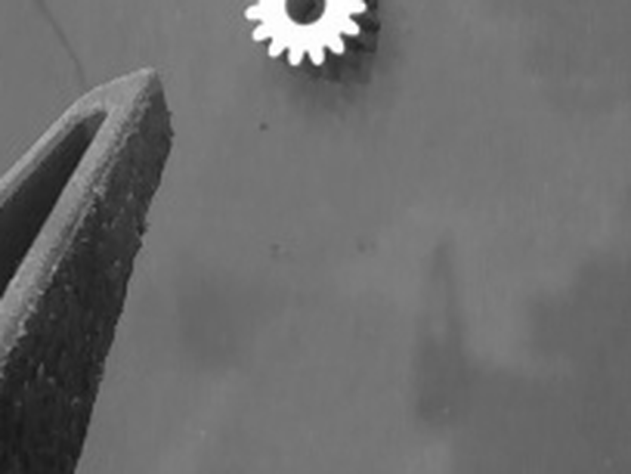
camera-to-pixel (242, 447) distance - 14.7 inches
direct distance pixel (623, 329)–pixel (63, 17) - 9.3 inches
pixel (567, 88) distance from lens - 13.4 inches
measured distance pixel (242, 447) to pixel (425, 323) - 3.1 inches
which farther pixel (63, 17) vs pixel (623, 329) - Pixel (63, 17)
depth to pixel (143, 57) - 15.1 inches
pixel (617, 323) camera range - 13.3 inches
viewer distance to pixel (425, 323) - 14.0 inches
